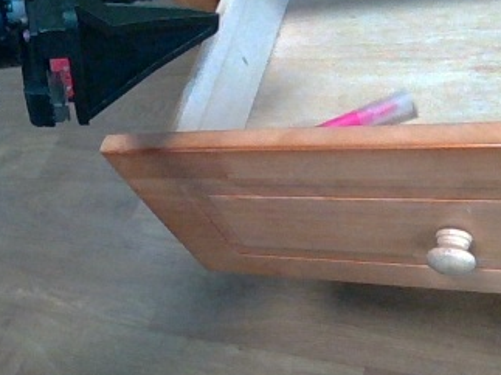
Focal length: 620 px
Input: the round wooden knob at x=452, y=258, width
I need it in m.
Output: about 0.020 m
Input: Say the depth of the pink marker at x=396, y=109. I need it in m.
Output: about 0.417 m
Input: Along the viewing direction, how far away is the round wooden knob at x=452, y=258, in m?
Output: about 0.310 m
